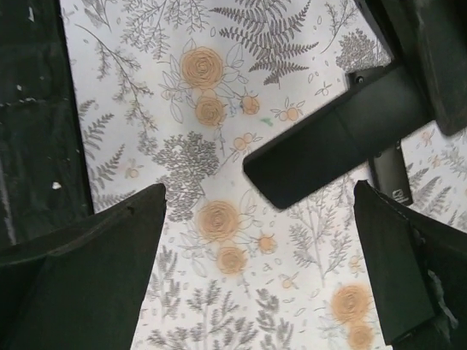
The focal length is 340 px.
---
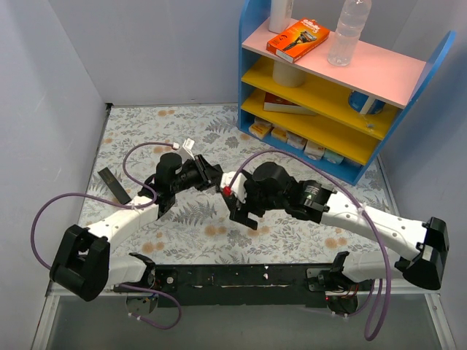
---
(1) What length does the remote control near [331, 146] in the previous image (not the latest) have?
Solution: Approximately 9.3 cm.
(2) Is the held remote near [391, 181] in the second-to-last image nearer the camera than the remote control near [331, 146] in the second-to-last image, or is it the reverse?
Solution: The remote control.
